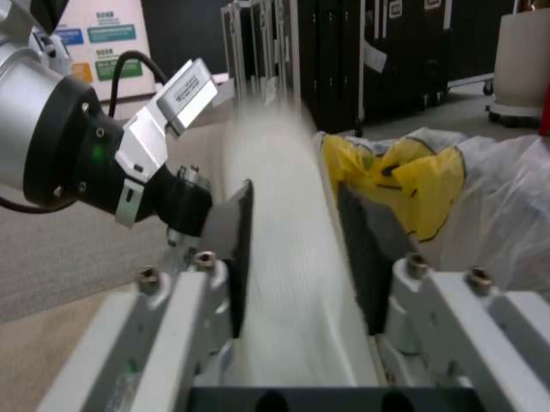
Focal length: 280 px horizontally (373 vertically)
How much extra depth does the spot at column 483, row 122 have over the spot at column 187, row 240? about 1.5 metres
Let me know whether the spot at column 395, row 103 is farther from the camera than 4 metres. Yes or no? no
Tell me the distance between the spot at column 187, row 240 and the spot at column 443, row 102. about 2.8 metres
Measure the straight-line distance from the spot at column 333, row 48 to the spot at column 267, row 46. about 0.4 metres
What's the distance between the spot at column 483, row 122 and the spot at column 395, row 103? about 0.6 metres
Checking: how far is the spot at column 333, row 48 from my camera right now? about 1.6 metres
